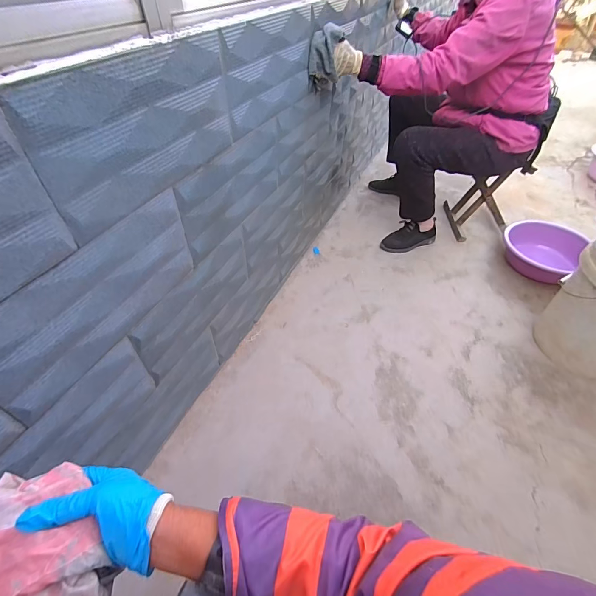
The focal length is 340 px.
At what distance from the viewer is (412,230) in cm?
158.9

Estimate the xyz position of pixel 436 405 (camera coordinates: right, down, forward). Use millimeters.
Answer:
(426, 331, 1037)

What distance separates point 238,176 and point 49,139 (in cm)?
45.2

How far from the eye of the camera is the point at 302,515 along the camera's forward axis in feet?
1.140

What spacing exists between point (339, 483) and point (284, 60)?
3.525 feet

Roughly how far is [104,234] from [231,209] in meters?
0.367

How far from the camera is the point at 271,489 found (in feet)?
2.820

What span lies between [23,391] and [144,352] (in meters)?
0.235

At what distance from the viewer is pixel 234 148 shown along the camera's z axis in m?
0.752

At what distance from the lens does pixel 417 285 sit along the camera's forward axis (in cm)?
144.2

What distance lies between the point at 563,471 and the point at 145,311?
3.843 ft

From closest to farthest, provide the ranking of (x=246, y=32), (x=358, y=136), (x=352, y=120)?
1. (x=246, y=32)
2. (x=352, y=120)
3. (x=358, y=136)

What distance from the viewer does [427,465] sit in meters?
0.906

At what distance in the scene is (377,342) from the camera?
1198mm

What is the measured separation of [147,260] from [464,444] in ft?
3.123

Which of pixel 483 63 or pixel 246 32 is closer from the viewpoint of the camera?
pixel 246 32

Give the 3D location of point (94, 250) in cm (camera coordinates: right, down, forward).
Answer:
(-30.6, -7.2, 50.6)

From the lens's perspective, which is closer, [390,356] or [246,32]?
[246,32]

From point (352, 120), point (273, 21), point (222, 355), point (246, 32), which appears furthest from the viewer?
point (352, 120)

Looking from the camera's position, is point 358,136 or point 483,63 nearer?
point 483,63

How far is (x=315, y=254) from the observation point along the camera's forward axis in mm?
1541

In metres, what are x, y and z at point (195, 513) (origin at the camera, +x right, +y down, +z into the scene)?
(-0.102, 0.215, 0.334)

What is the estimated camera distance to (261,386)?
106.6 cm
